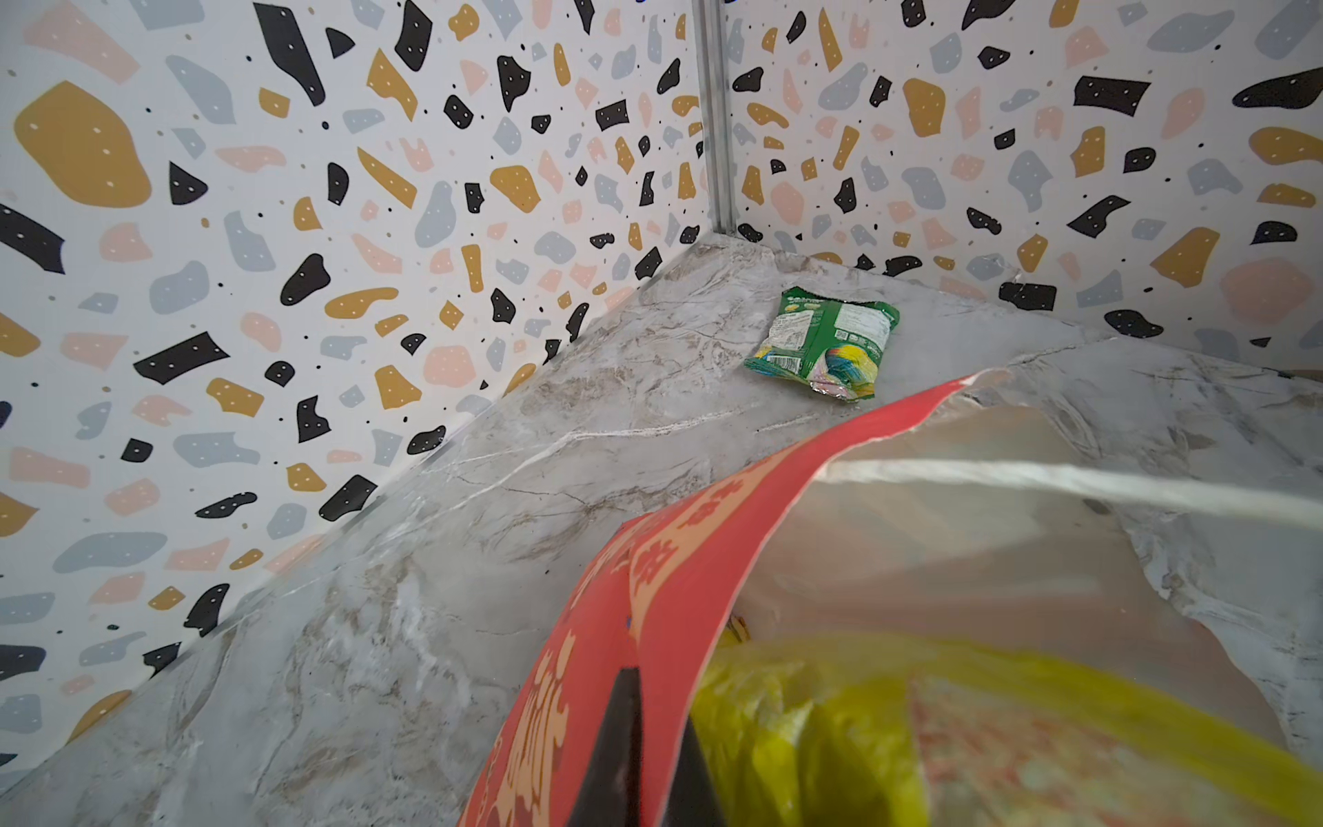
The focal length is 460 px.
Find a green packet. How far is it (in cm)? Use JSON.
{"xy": [824, 342], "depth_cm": 48.4}
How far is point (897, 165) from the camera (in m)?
0.567
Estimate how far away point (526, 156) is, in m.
0.516
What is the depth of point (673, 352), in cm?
57.4
